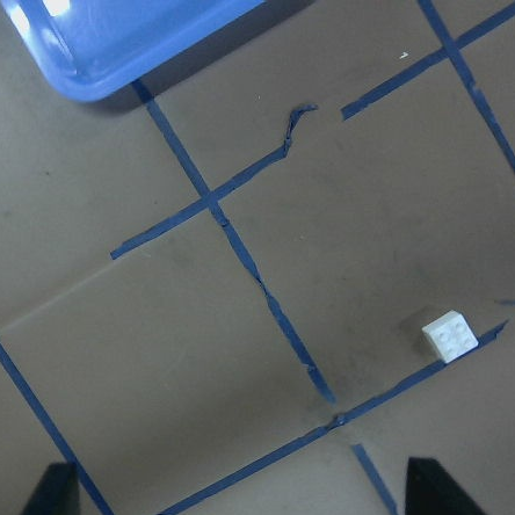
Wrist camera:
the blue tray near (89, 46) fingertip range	408mm
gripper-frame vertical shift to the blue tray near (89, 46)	up 221mm
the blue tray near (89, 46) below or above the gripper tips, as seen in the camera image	above
